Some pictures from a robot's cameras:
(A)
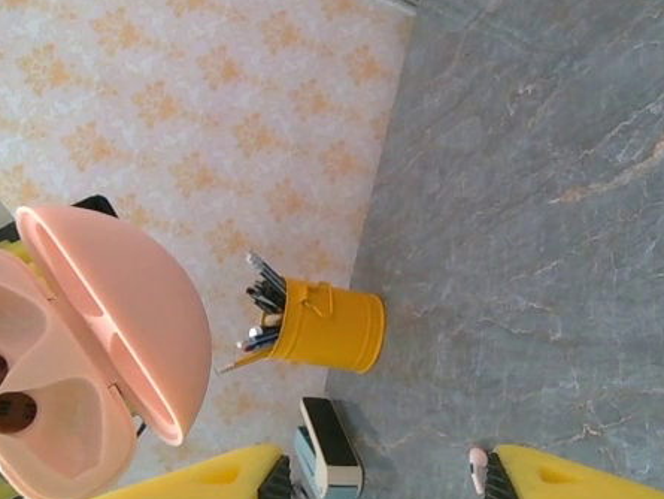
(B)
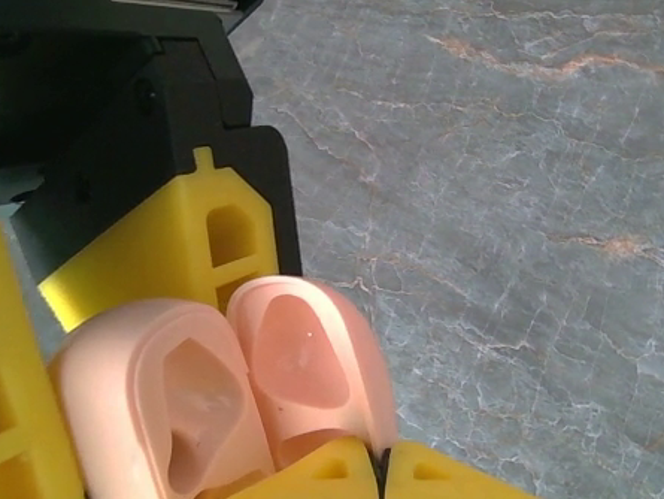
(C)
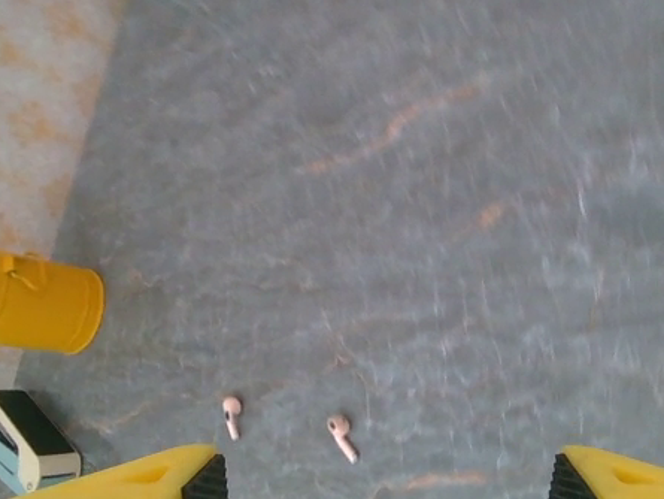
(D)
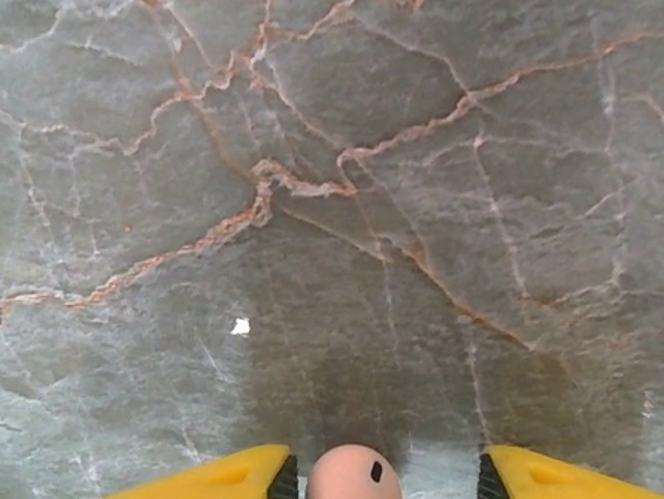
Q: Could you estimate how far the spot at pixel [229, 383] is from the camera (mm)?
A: Around 96 millimeters.
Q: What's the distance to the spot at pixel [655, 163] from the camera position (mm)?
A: Around 69 millimeters.
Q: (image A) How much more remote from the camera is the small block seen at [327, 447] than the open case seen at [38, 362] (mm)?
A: Around 535 millimeters.
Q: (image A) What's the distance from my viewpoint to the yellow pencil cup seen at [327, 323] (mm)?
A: Around 618 millimeters.
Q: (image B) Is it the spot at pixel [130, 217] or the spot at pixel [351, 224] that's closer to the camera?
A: The spot at pixel [130, 217].
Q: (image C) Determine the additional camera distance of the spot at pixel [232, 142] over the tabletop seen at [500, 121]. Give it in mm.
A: Around 168 millimeters.
